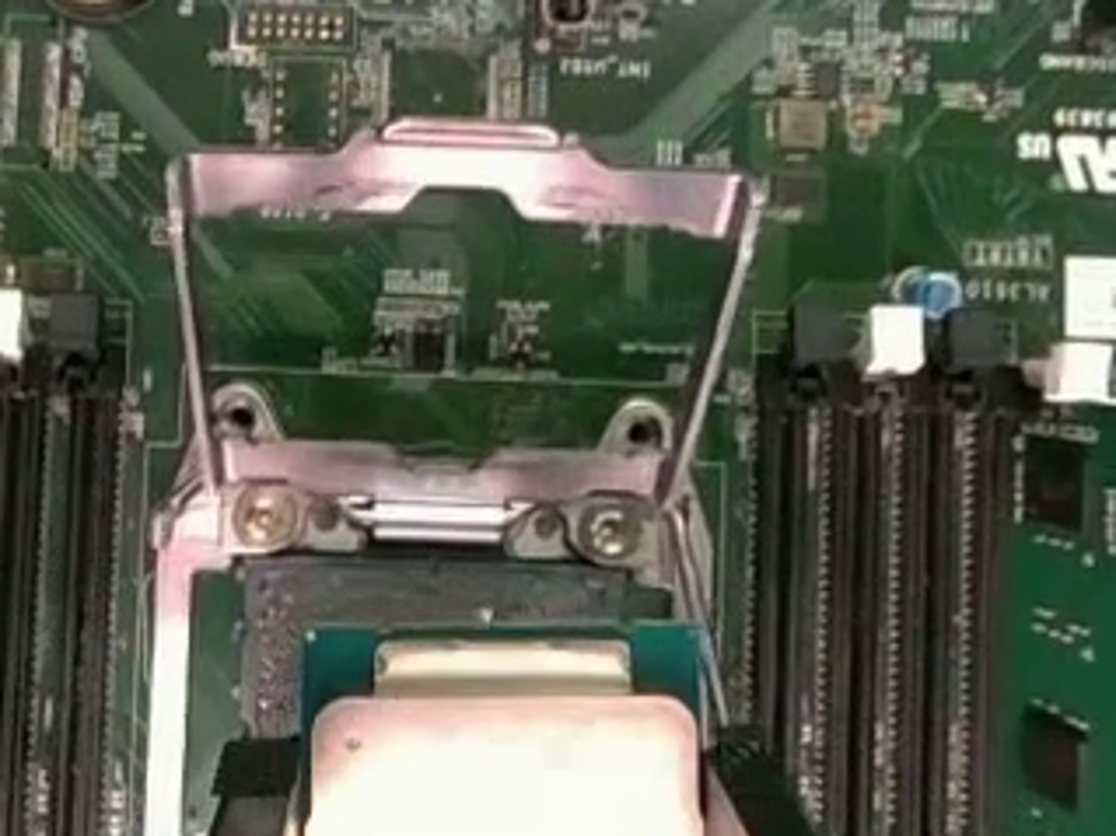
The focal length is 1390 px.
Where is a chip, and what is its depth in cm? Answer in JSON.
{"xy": [1051, 743], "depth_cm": 17.4}
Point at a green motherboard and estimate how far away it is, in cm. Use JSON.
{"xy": [1061, 603], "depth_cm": 17.5}
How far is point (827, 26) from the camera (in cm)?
19.7
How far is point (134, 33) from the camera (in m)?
0.195
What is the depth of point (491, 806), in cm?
14.0
